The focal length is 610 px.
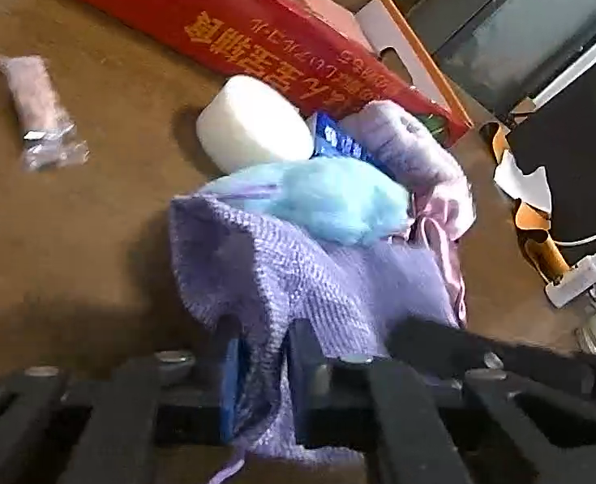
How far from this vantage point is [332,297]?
15.0 centimetres

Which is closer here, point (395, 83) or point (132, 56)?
point (132, 56)

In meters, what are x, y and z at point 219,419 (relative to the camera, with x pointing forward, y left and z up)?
(0.095, 0.012, -0.029)

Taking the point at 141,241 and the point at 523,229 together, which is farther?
the point at 523,229

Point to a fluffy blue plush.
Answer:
(327,197)

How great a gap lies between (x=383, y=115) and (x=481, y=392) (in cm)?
31.8

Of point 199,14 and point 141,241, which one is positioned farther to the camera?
point 199,14

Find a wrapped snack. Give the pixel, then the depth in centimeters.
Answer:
(35, 111), 21.6 centimeters

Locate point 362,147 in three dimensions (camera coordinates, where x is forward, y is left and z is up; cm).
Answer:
(39.5, -4.2, 6.2)

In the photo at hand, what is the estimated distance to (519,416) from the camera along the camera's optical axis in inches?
3.28

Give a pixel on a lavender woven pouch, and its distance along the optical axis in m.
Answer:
(318, 280), 0.149 m

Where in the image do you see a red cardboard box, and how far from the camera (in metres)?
[237,21], 0.344 metres

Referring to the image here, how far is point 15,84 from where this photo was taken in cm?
21.8

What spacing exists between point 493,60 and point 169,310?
283.8 cm

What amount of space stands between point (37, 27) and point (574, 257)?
0.652 metres

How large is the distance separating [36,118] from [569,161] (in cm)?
75.1

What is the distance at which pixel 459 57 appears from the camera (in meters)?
2.698

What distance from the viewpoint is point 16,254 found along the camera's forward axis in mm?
189

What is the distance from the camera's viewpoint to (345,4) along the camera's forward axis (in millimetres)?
592

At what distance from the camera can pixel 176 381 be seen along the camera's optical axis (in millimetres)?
99

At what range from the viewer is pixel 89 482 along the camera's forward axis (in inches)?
2.66
